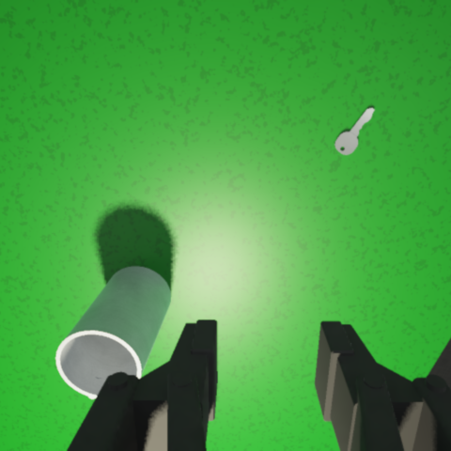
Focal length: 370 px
**Question:** How far ahead of the fingertips is the surface at [14, 218], measured along the gripper's pointing direction? Answer in m. Number only.
**Answer:** 0.257

**Question:** Distance from the jaw tips to the key at pixel [351, 135] along the approach axis? Answer in m. Number only.
**Answer:** 0.234

**Question:** Nearer to the end effector: the surface at [126, 145] or the mug at pixel [118, 318]?
**Answer:** mug at pixel [118, 318]

**Question:** Please report the left/right offset of the key at pixel [351, 135] from the gripper. Answer in m.
**Answer:** right by 0.090

**Question:** Where does the surface at [14, 218] sit, left or right, with respect to the gripper?
**Answer:** left

